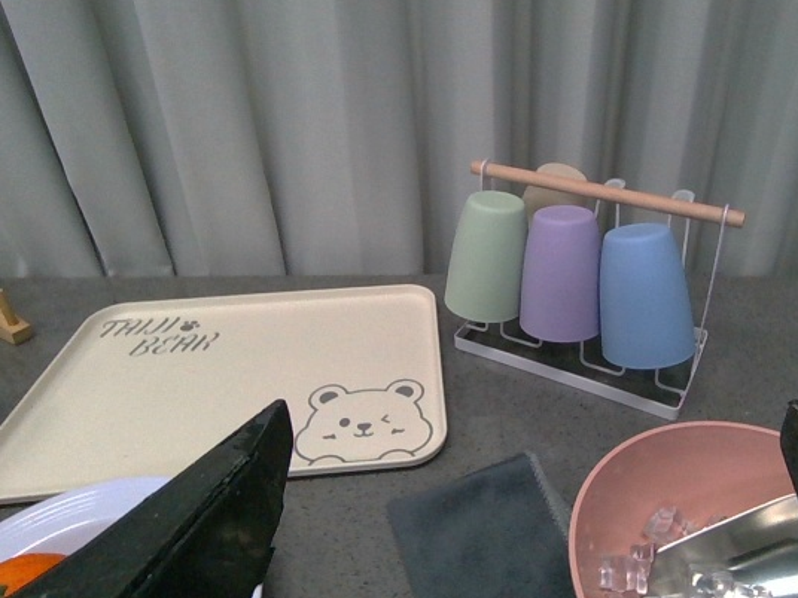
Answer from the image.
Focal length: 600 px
Operator: For the plate at pixel (61, 524) to end up at the pink bowl at pixel (706, 467), does it shift right or left?
Robot: right
Operator: The location of the dark grey cloth at pixel (481, 539): how do I move the pink bowl at pixel (706, 467) there, using the camera's left/right, up/down and forward/back? [cm] A rough figure will do.
Robot: left 15 centimetres / down 6 centimetres / forward 2 centimetres
Operator: gripper needs to back off from the plate at pixel (61, 524) — up or down in the frame?
Robot: up
